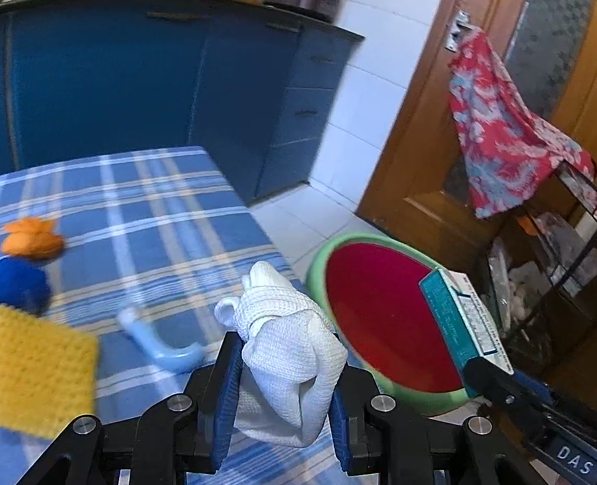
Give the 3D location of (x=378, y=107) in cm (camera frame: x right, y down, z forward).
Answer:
(34.5, -57.8, 125.8)

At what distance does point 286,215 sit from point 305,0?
3.015 ft

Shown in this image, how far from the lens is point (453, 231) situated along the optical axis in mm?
1255

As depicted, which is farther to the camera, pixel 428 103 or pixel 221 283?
pixel 428 103

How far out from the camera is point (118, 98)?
570 mm

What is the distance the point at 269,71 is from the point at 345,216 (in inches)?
30.59

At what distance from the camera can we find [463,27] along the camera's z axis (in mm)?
866

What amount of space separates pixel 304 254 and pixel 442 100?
815 mm

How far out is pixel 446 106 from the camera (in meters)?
1.061

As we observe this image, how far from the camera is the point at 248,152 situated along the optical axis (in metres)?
1.090

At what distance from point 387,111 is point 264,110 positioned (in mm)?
551

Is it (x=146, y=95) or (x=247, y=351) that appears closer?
(x=247, y=351)

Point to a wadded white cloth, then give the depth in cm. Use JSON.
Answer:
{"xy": [287, 351], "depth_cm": 8.6}

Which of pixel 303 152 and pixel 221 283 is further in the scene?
pixel 303 152

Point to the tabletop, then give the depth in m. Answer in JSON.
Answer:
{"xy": [167, 215], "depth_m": 0.309}

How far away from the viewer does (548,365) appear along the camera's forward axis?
665mm

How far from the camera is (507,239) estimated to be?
92.4 centimetres

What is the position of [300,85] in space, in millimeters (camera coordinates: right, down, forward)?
(12, -578, 1080)

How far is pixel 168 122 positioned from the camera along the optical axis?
0.730 meters
